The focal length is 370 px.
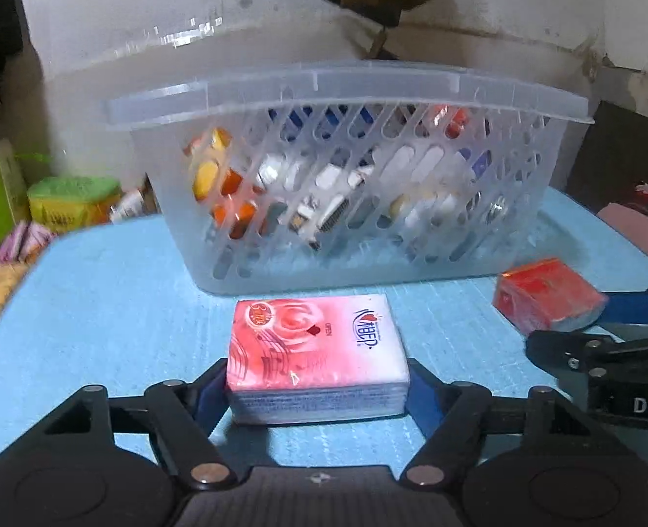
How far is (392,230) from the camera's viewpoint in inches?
7.96

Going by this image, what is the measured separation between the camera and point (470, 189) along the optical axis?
18.8cm

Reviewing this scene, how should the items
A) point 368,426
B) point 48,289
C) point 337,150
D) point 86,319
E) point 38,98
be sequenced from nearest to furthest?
point 368,426 < point 337,150 < point 86,319 < point 48,289 < point 38,98

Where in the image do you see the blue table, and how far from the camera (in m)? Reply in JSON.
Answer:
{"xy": [122, 307], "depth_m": 0.216}

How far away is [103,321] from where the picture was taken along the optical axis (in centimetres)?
20.5

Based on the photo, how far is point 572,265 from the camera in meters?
0.242

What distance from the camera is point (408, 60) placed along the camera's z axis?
2.834 ft

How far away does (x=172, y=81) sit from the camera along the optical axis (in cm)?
81.6

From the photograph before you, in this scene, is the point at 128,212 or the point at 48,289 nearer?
the point at 48,289

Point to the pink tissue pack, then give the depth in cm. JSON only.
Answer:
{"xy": [315, 354], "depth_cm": 13.4}

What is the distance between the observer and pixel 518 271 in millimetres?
193

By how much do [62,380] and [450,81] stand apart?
0.836ft

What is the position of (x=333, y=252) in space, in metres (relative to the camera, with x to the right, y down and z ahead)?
(0.006, -0.007, 0.208)

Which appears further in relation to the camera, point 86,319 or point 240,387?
point 86,319

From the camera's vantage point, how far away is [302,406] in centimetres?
13.1

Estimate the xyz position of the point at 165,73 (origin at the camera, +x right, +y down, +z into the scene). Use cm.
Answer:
(-41.2, -50.7, 80.0)

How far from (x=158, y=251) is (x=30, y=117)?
0.983m

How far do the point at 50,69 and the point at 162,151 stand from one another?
3.346 ft

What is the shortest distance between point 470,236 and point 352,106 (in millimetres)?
112

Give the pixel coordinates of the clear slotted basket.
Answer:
[346, 180]
